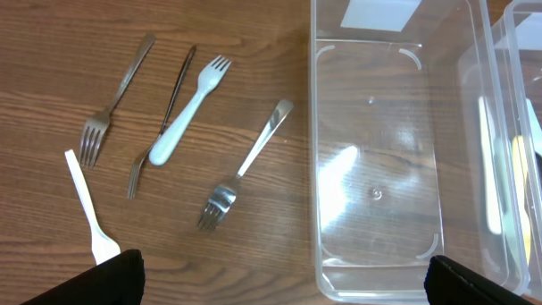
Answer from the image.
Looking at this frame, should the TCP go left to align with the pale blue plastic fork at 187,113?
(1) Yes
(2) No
(1)
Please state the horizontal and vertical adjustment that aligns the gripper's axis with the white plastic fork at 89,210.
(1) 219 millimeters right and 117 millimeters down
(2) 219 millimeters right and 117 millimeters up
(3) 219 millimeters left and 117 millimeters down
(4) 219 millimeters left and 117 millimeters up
(3)
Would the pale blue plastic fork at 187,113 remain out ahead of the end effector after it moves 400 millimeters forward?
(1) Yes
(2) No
(2)
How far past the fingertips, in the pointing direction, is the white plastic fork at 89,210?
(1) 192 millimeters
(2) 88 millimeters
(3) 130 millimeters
(1)
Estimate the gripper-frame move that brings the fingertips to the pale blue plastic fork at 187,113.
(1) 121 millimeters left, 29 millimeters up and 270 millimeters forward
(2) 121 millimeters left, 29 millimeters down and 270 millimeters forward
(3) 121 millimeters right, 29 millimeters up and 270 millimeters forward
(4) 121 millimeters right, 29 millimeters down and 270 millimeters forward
(2)
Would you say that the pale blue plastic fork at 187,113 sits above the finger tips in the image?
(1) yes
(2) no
(1)
